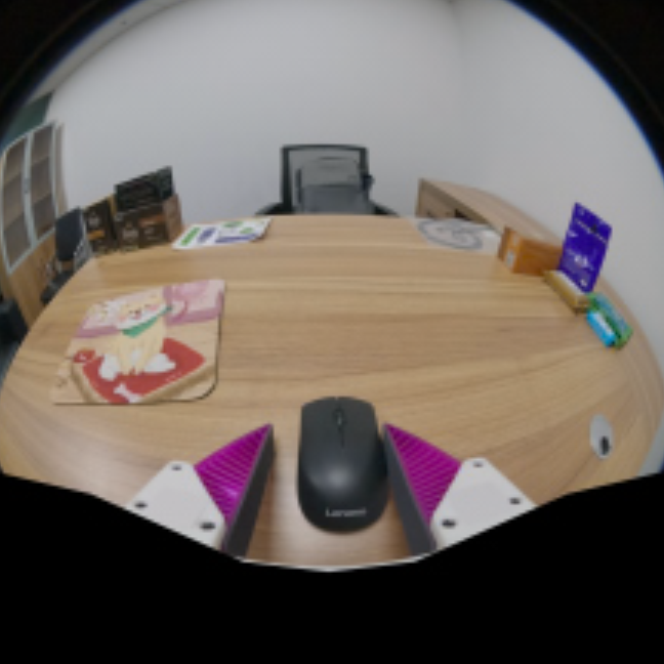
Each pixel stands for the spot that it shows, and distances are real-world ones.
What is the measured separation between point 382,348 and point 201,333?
0.198 m

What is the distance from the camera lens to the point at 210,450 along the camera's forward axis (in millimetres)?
183

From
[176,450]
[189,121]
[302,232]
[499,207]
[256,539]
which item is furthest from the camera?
[189,121]

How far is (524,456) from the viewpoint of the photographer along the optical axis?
0.175 m

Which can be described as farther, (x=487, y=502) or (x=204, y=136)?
(x=204, y=136)

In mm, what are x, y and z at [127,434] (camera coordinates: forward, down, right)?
(177, 95, -186)

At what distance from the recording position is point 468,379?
245mm

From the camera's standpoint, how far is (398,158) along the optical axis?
1.397 m

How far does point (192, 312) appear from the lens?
0.304 m

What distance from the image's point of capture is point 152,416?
0.197 m

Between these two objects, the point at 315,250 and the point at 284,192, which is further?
the point at 284,192

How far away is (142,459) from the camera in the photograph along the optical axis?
0.538 feet

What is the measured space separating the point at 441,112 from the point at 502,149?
489mm

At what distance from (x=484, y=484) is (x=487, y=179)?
5.747 feet

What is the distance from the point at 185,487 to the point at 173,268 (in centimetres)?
41.5

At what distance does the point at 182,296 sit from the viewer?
32.8 centimetres

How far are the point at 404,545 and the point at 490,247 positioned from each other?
0.592 metres

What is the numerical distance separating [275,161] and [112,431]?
5.468 feet

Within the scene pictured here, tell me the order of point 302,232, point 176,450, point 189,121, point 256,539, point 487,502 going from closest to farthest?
point 487,502
point 256,539
point 176,450
point 302,232
point 189,121

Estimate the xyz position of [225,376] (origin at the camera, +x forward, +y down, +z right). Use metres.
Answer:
(0.239, 0.042, -0.100)

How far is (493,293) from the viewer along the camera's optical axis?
36.7 cm

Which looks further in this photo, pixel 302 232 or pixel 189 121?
pixel 189 121

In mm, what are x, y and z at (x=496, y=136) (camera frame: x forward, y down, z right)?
(988, -1115, 952)
